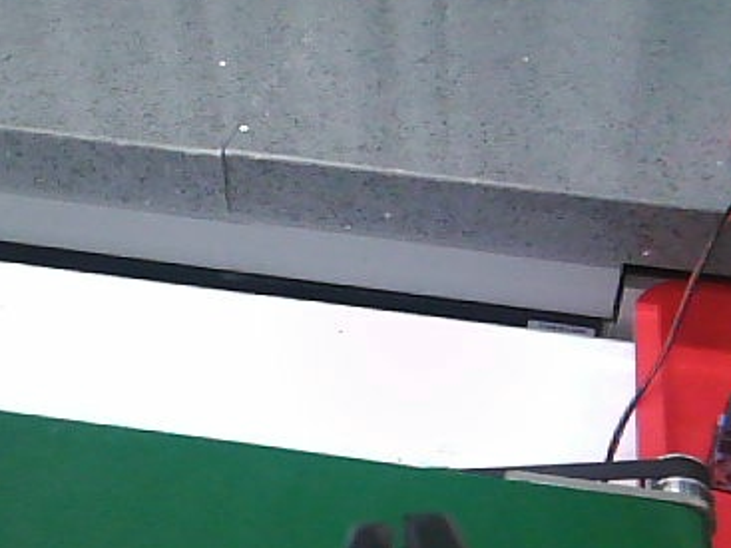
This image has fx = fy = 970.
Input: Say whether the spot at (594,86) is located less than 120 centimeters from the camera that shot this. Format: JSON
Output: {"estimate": true}
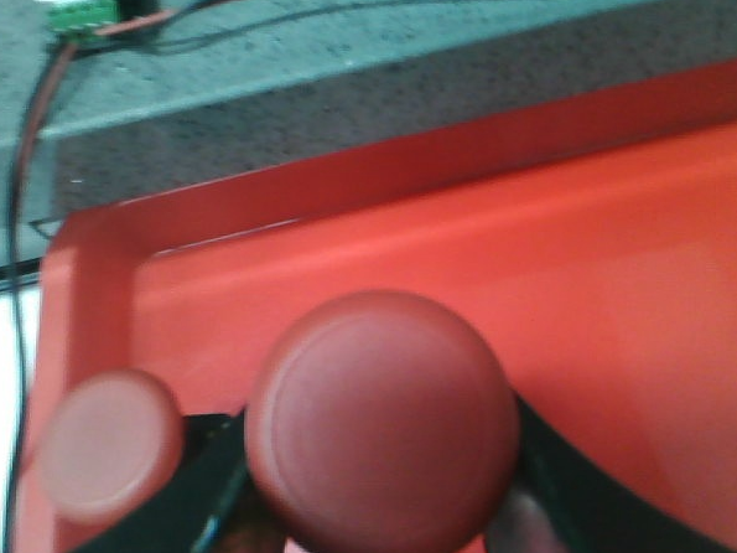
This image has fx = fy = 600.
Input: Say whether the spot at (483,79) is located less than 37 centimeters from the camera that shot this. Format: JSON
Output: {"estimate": true}
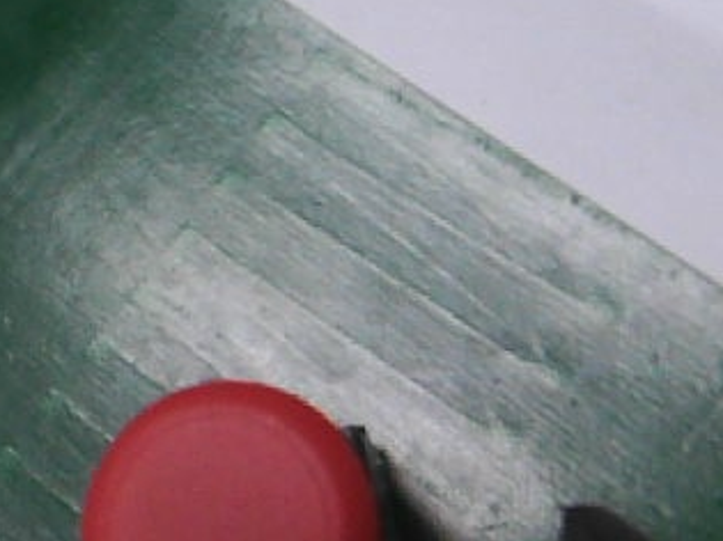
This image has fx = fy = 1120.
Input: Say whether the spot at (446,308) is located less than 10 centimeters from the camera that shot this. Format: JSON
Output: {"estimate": false}
